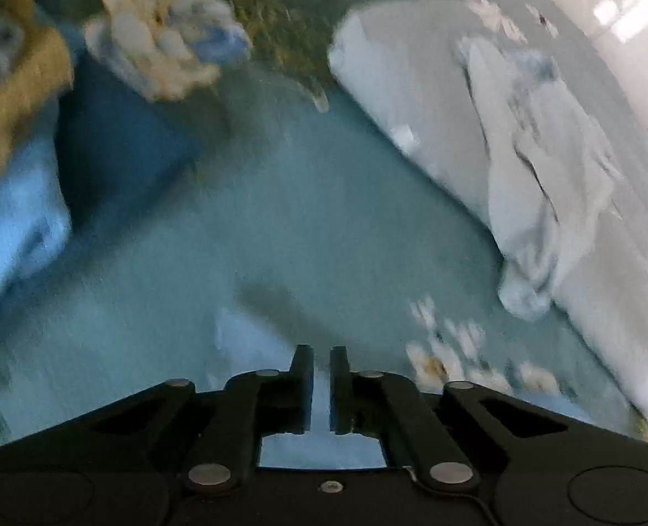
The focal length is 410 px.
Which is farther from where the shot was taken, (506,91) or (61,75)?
(506,91)

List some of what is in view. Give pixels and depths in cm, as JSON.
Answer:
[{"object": "teal blanket", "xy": [327, 215], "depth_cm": 33.7}]

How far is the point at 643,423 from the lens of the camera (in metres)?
0.440

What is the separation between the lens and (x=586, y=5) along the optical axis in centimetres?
106.0

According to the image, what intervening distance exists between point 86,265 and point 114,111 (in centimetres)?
10.1

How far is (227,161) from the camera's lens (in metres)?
0.314

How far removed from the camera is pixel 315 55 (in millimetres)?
410

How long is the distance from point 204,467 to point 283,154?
306 mm

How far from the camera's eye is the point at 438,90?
37.4 centimetres

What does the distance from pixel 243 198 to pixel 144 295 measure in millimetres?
108

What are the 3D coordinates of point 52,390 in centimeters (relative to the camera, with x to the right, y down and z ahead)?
(-16.1, 7.7, 19.9)

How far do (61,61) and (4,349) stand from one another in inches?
6.62

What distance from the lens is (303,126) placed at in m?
0.362

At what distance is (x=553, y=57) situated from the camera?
69.8cm

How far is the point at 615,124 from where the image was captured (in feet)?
2.368

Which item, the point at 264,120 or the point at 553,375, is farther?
the point at 553,375

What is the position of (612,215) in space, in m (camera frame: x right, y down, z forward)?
(0.432, -0.069, 0.508)

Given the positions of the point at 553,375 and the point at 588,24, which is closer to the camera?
the point at 553,375
